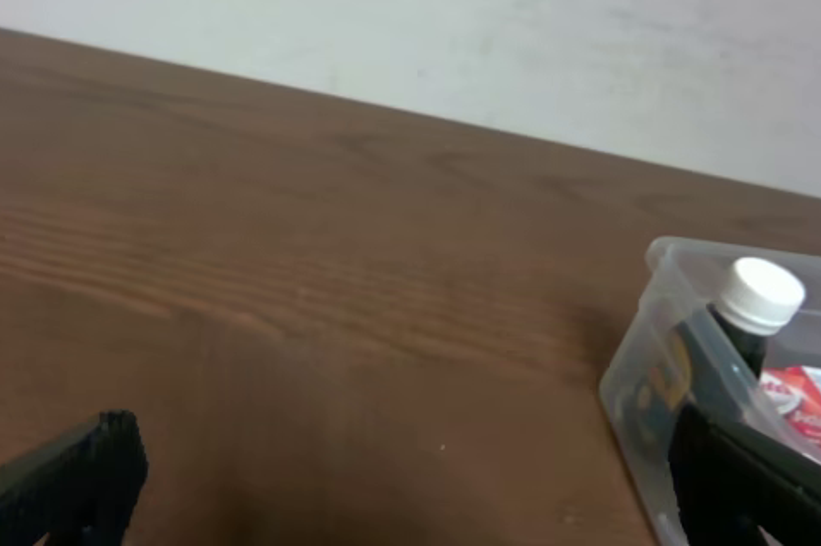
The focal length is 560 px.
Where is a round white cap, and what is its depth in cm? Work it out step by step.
Pixel: (761, 296)
Opposite edges: (744, 330), (776, 265)
Span in pixels = √((776 − 744)² + (330 − 265)²) = 72 px
Real span ≈ 3.3 cm
Distance = focal length × real span ÷ span in pixels = 560 × 3.3 ÷ 72 = 25.7 cm
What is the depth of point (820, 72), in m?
0.559
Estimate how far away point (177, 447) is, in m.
0.247
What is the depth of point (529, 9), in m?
0.536
